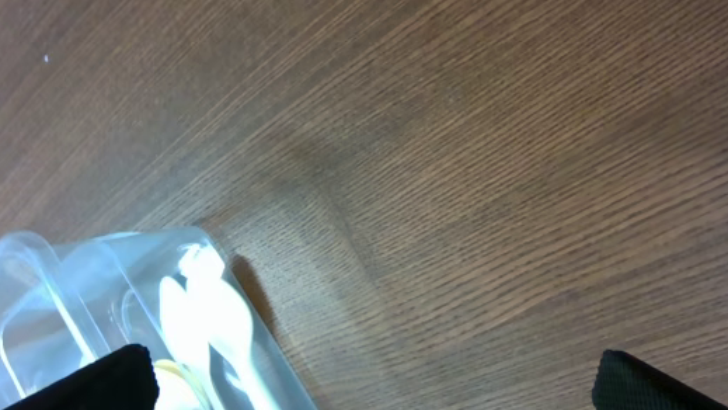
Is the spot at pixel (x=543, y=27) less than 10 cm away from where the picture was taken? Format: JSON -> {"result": false}
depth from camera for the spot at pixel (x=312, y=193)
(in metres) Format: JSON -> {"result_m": 0.239}
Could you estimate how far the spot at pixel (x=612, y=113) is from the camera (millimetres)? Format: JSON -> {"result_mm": 179}
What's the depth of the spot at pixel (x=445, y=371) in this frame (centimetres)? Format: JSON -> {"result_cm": 22.3}
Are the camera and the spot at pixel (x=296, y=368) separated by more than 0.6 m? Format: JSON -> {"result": false}
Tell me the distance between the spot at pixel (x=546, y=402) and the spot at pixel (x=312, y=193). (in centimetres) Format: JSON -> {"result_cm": 15.0}
